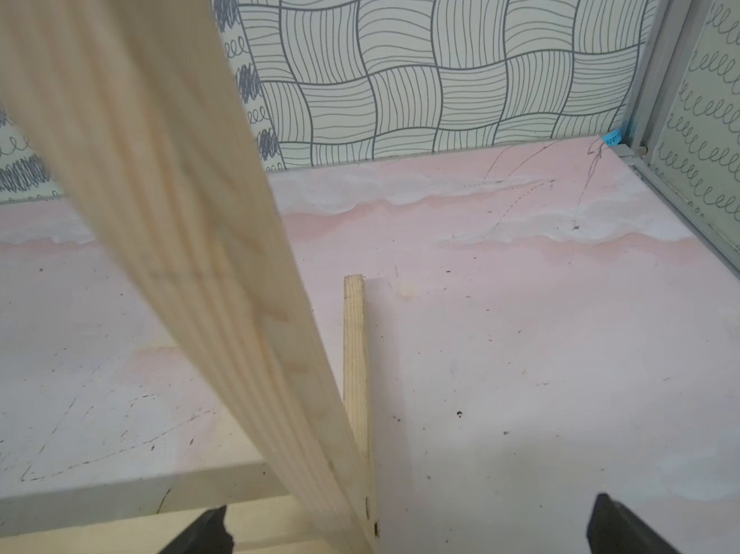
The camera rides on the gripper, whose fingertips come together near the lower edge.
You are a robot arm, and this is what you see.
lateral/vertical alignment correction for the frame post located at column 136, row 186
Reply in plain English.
Move 28 mm to the left and 81 mm up.
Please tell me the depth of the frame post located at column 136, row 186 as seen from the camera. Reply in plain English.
About 38 mm from the camera.
